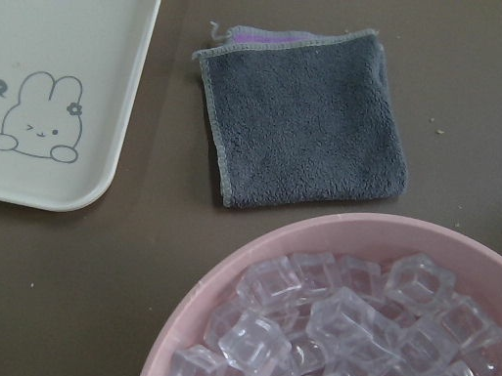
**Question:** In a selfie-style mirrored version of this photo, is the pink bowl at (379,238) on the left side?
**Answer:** yes

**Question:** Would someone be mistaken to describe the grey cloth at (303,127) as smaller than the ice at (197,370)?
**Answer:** yes

